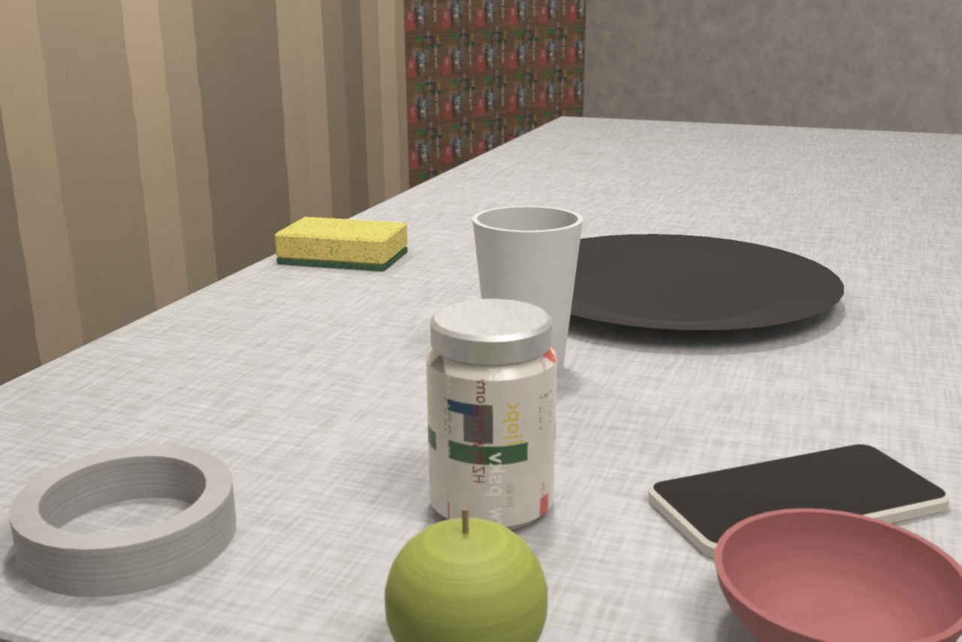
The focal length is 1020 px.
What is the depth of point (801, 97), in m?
4.20
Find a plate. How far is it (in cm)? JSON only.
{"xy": [697, 283], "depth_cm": 86.6}
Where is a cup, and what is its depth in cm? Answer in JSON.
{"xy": [530, 261], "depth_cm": 63.4}
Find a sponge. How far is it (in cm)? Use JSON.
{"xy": [342, 243], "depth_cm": 91.8}
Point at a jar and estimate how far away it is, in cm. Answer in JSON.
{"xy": [491, 411], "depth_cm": 46.9}
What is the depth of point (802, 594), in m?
0.44
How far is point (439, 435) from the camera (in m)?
0.49
